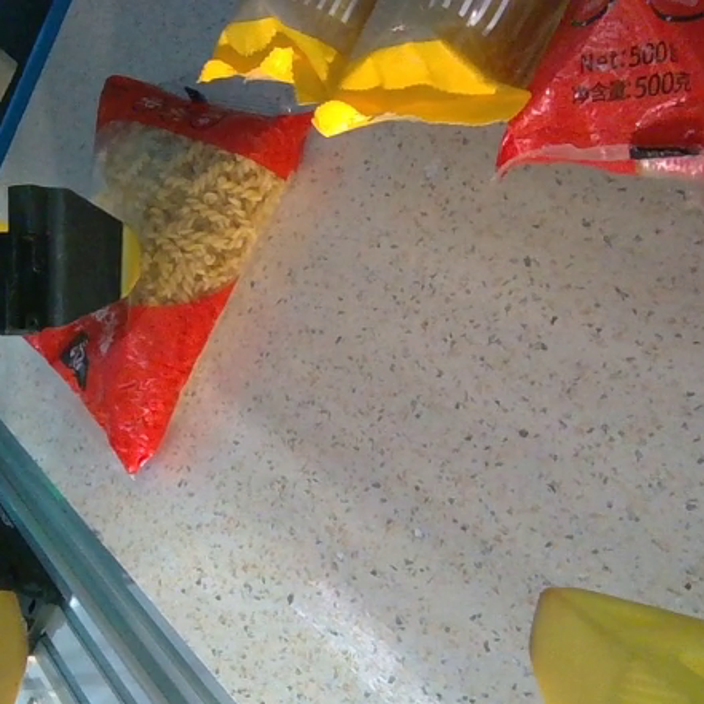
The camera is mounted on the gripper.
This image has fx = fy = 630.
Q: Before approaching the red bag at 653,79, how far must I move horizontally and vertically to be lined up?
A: 100 millimeters right, 74 millimeters up
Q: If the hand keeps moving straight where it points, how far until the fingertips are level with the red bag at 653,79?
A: 115 millimeters
